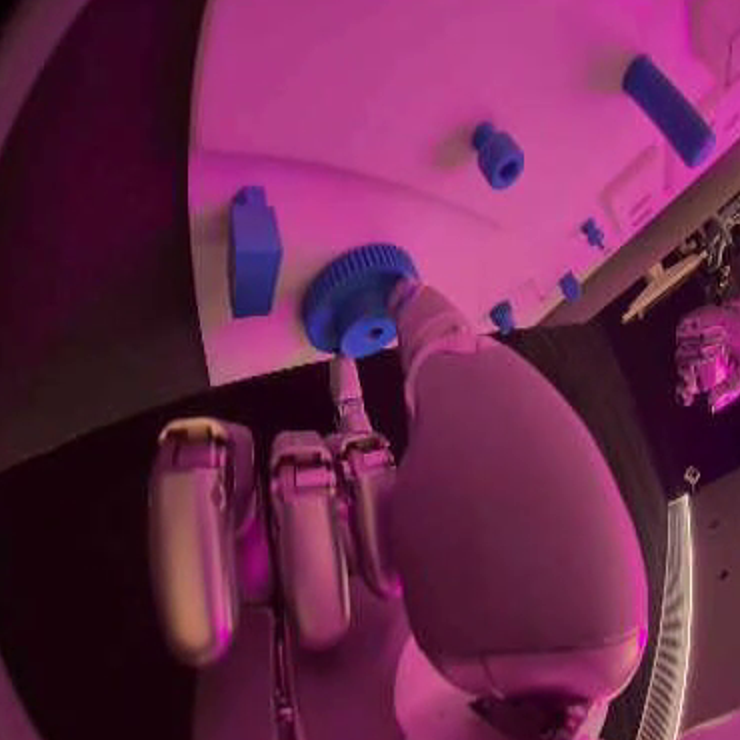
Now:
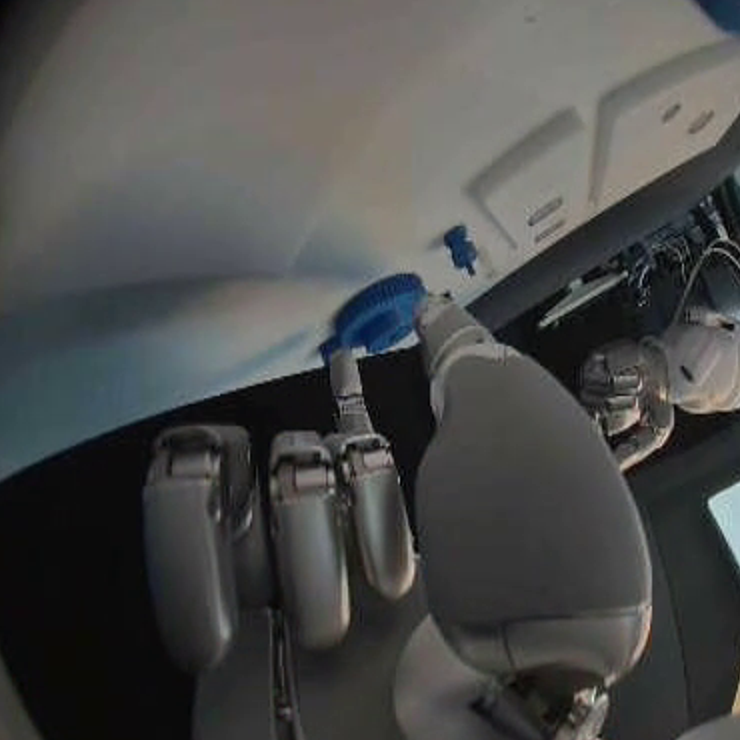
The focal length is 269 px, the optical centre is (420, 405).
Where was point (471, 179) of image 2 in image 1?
[603, 189]
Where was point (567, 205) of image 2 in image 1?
[653, 197]
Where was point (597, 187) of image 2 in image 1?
[670, 181]
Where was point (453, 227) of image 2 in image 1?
[586, 219]
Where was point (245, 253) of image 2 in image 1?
[508, 224]
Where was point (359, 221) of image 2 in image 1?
[552, 214]
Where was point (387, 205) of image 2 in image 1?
[566, 205]
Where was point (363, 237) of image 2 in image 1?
[549, 224]
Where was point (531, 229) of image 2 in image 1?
[630, 217]
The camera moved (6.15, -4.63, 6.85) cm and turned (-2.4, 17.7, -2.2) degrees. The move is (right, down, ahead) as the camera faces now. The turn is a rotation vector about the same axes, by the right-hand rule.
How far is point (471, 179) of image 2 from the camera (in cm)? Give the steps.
Match in image 1: (603, 189)
Lens distortion: too large to triangulate
Depth by eye ≈ 9.2 cm
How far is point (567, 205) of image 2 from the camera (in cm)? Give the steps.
Match in image 1: (653, 197)
Lens distortion: too large to triangulate
Depth by eye ≈ 13.9 cm
